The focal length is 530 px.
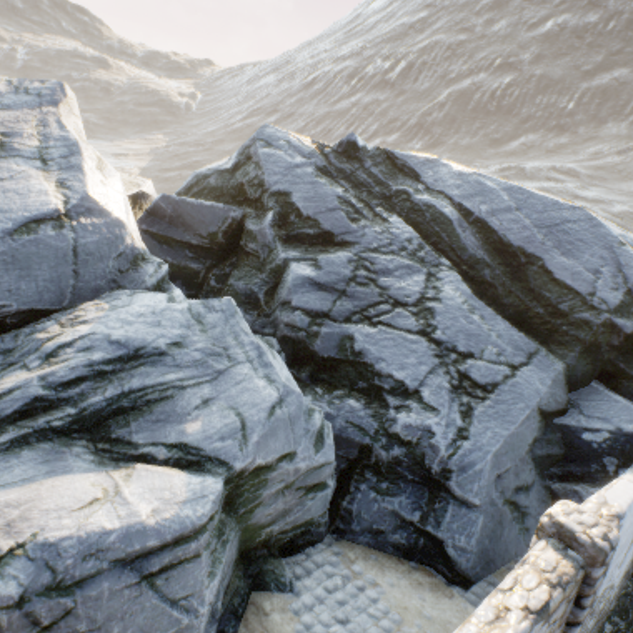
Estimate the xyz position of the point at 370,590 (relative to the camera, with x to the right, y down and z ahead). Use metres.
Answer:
(0.86, 4.48, 9.28)

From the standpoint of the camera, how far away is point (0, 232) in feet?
30.5

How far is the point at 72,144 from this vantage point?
12593 millimetres

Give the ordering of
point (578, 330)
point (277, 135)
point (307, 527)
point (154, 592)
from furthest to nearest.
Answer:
point (277, 135) → point (578, 330) → point (307, 527) → point (154, 592)

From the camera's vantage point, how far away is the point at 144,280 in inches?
462

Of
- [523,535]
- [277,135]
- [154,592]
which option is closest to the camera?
[154,592]

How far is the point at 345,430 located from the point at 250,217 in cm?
692

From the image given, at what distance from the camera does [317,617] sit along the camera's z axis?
28.0ft

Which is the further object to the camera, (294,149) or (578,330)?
(294,149)

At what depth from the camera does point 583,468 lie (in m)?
12.3

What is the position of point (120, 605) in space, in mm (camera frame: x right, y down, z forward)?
(-2197, 3181, 6106)

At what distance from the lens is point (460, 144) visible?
7271 centimetres

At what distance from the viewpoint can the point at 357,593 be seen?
30.0 ft

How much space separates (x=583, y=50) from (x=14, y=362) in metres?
90.2

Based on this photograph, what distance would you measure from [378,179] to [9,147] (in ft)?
32.1

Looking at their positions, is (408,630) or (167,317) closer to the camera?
(408,630)

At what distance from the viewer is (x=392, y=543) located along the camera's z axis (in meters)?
10.2

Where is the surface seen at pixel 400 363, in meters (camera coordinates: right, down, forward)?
(1.66, 0.90, 10.93)

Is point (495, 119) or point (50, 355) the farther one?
point (495, 119)

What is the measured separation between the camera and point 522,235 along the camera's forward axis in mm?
14372

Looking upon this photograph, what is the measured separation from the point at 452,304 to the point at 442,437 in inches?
135

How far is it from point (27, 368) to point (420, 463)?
7.05 m

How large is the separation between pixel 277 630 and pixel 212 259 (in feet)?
32.5
